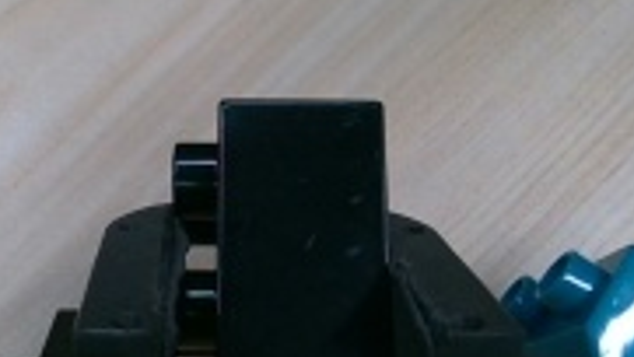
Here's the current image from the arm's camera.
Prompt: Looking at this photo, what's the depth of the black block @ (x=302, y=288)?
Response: about 91 mm

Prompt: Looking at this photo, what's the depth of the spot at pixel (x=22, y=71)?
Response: about 147 mm

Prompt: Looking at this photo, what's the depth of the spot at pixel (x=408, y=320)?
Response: about 85 mm

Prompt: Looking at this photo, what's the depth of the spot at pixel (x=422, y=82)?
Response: about 160 mm

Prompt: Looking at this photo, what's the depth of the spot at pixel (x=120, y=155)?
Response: about 144 mm

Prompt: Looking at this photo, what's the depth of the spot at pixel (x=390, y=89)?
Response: about 158 mm

